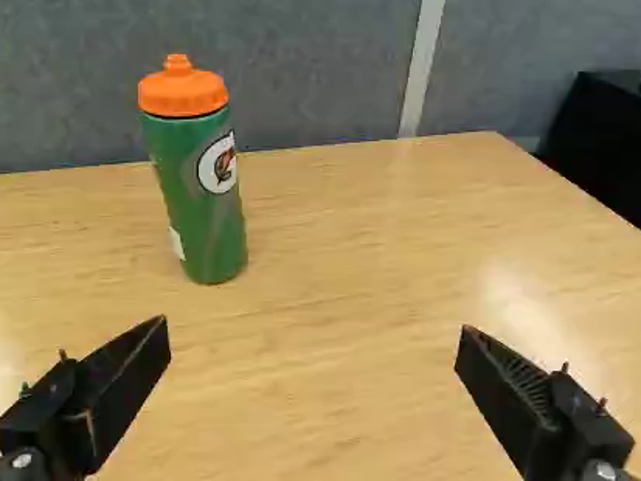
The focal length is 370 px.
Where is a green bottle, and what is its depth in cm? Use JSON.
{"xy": [202, 202], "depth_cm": 33.1}
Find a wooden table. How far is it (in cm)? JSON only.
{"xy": [331, 402], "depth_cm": 30.4}
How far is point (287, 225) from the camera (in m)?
0.482
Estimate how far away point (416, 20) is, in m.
0.595
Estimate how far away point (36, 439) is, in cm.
10.2
